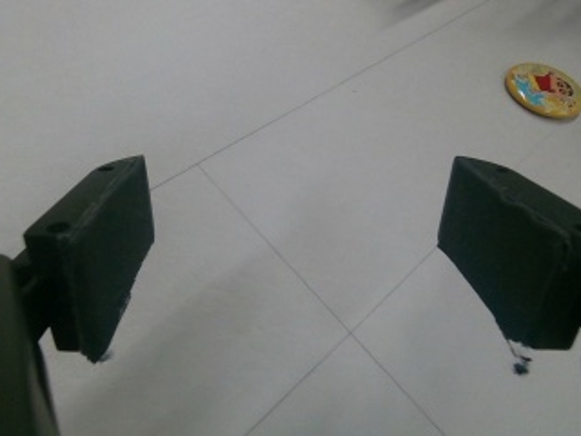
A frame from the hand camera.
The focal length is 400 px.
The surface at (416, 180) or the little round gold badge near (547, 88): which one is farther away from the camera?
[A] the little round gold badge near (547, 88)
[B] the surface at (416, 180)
A
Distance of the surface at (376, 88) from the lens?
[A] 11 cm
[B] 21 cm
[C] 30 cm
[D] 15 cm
B
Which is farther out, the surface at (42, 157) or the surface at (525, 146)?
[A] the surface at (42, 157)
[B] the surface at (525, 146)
B
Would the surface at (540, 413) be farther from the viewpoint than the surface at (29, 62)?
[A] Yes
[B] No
B
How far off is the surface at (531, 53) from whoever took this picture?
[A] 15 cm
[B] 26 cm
B
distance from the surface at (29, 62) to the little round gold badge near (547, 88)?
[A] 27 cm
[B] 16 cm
A
